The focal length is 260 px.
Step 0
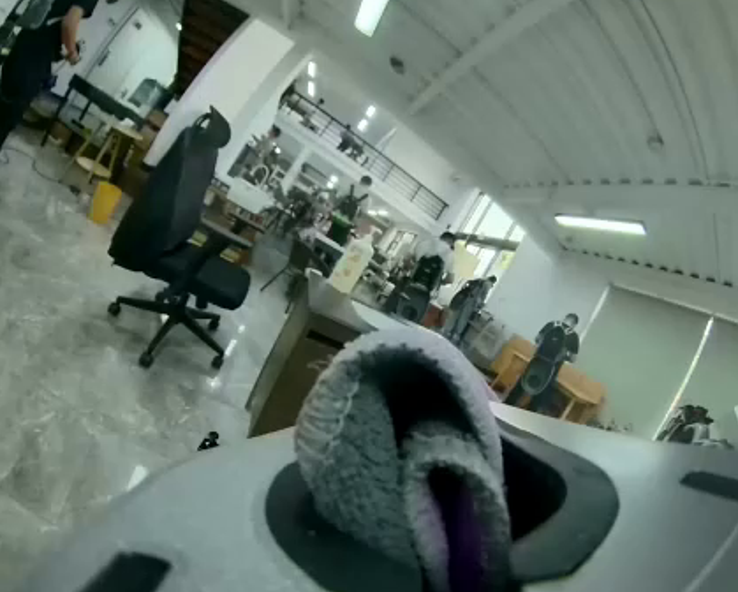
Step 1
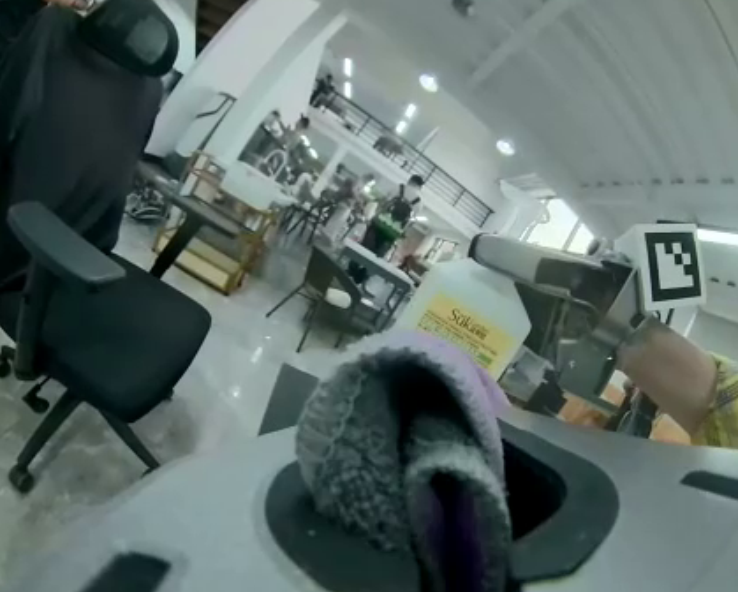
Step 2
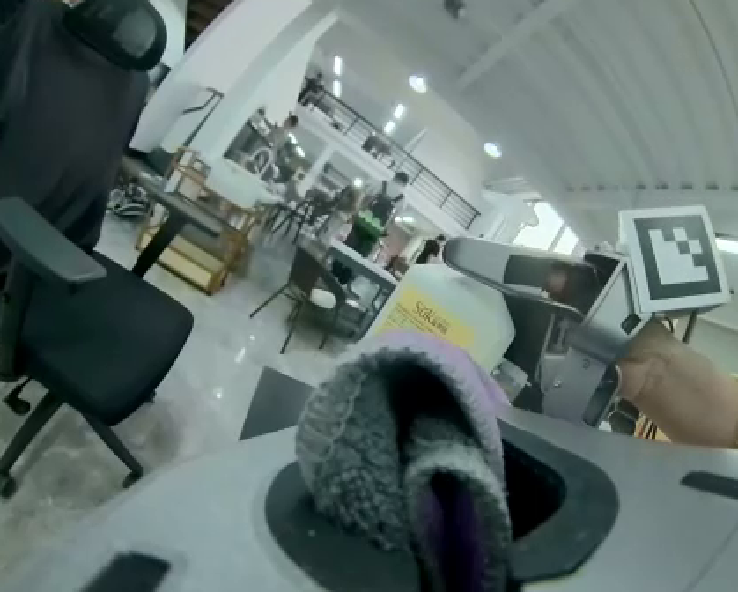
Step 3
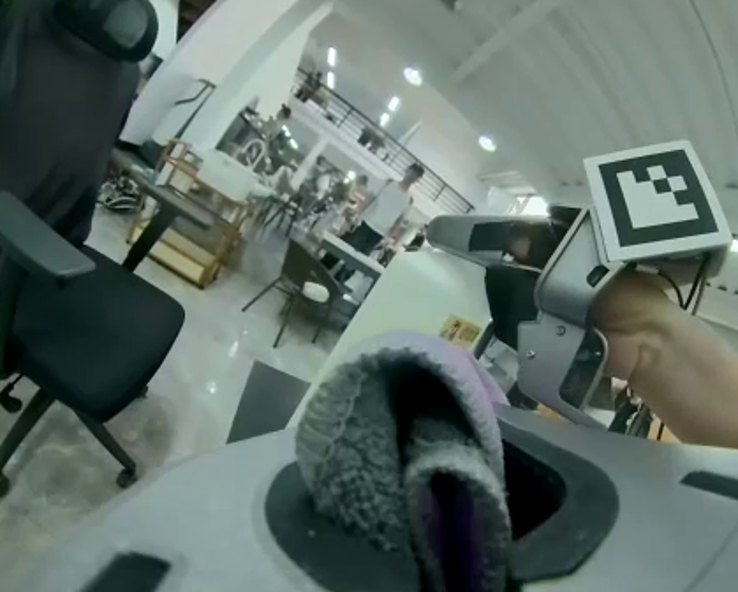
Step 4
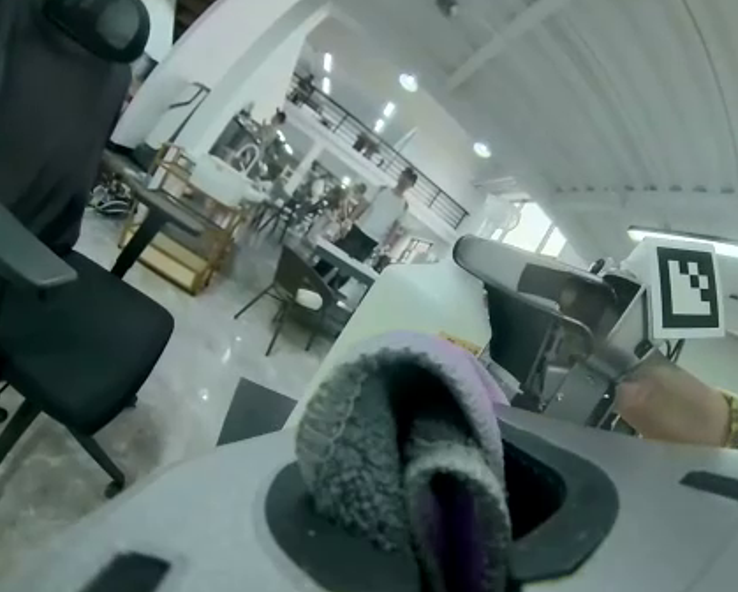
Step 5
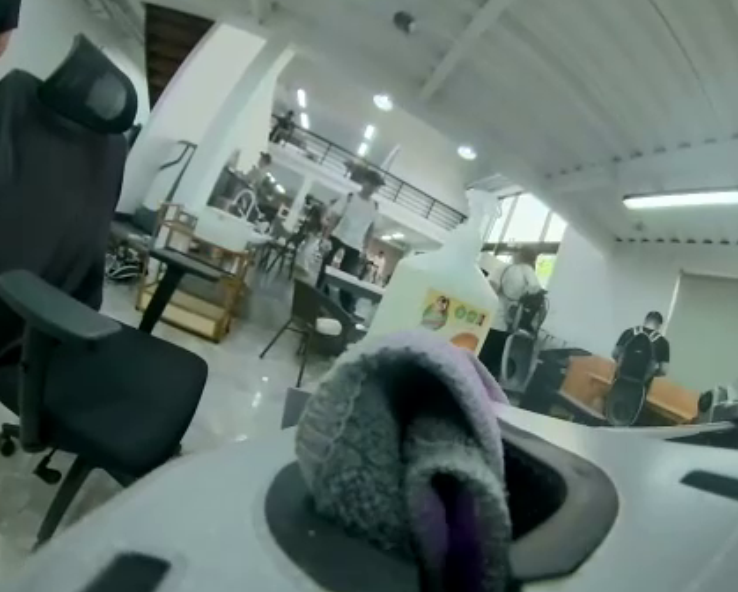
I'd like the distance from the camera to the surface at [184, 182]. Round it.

2.1 metres

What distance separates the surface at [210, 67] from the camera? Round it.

2.3 metres

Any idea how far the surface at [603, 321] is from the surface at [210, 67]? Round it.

6.4 metres

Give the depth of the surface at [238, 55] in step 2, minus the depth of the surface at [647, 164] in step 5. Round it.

0.9 metres

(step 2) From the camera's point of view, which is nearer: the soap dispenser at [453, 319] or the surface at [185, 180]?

the soap dispenser at [453, 319]

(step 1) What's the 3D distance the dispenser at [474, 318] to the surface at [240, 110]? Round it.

2.8 metres

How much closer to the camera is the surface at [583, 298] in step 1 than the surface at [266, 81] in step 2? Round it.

1.9 metres

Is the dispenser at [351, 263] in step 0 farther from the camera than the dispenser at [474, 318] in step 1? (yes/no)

yes

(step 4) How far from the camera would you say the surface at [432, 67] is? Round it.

2.1 metres

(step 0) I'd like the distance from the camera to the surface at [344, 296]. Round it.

1.1 metres

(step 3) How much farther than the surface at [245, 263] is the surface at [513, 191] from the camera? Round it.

1.6 metres

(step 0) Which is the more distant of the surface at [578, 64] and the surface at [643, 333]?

the surface at [643, 333]

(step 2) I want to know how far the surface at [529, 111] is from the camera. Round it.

2.0 metres

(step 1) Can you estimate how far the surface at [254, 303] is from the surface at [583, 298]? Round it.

2.3 metres

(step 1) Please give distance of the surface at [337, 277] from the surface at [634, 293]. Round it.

1.7 metres

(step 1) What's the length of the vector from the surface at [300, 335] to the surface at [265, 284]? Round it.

0.8 metres

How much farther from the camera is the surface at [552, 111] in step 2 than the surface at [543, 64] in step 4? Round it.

0.4 metres

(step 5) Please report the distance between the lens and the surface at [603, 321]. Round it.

3.2 metres

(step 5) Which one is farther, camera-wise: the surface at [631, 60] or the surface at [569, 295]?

the surface at [569, 295]

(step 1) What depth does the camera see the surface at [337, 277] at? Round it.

1.8 metres

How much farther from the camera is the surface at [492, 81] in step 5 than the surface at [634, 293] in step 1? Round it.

1.7 metres

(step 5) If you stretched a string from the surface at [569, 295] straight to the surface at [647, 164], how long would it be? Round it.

3.0 metres

